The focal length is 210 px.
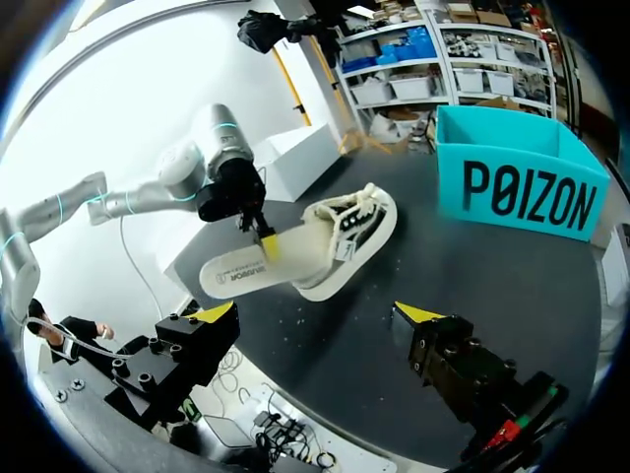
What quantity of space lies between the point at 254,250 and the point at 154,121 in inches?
64.30

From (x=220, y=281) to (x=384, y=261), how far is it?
0.262 meters

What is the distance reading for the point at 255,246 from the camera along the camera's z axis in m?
0.294

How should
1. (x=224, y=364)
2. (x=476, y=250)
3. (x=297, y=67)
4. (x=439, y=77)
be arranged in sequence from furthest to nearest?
(x=297, y=67)
(x=439, y=77)
(x=224, y=364)
(x=476, y=250)

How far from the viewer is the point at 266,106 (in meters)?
1.671

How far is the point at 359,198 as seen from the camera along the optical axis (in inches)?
13.94

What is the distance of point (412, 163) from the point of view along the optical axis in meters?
0.530

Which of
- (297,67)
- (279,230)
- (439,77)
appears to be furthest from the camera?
(297,67)

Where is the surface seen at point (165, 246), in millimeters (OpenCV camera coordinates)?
(-1136, 97, 1278)

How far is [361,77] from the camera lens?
203.5 cm

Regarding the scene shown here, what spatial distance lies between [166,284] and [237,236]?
1336mm

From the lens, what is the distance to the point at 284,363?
27.2cm

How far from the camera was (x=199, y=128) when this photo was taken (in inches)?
13.63

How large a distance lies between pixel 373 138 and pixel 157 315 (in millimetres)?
3071

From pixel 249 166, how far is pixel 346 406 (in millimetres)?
392

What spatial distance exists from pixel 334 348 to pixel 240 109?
75.52 inches

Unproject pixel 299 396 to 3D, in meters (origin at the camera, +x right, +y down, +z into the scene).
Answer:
(-0.023, 0.227, 0.225)

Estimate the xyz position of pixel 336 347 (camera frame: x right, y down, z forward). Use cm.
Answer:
(2.9, 16.2, 26.6)

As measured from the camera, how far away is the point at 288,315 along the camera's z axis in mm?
337

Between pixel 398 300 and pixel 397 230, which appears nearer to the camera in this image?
pixel 398 300

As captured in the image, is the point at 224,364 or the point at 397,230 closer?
the point at 397,230

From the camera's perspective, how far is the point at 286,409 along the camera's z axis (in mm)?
708

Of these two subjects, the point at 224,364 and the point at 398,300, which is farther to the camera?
the point at 224,364
